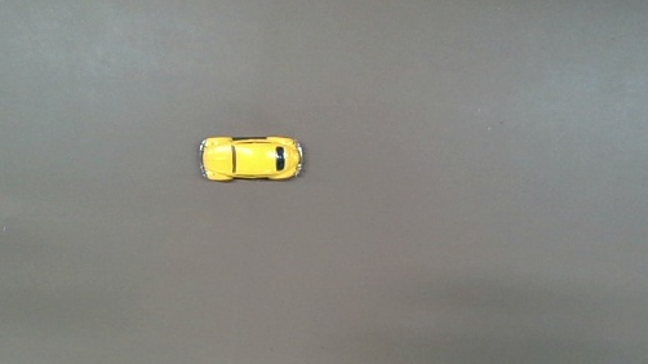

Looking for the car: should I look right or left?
left
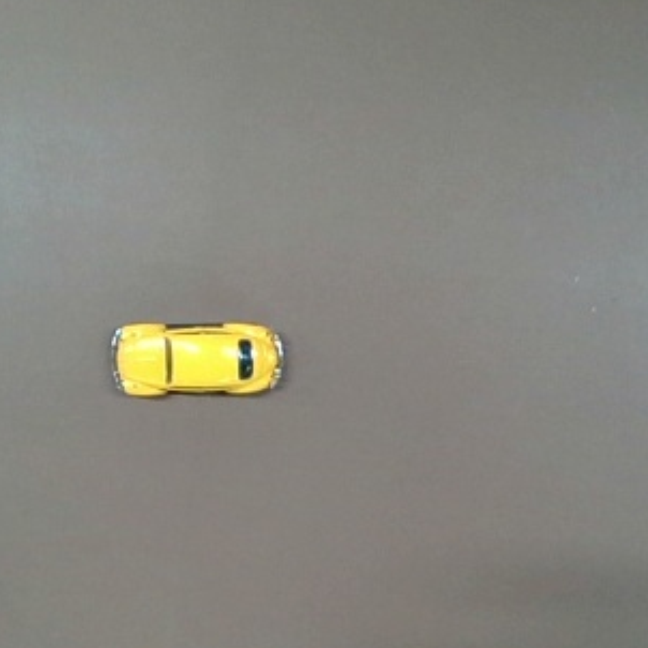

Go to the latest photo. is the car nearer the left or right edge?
left
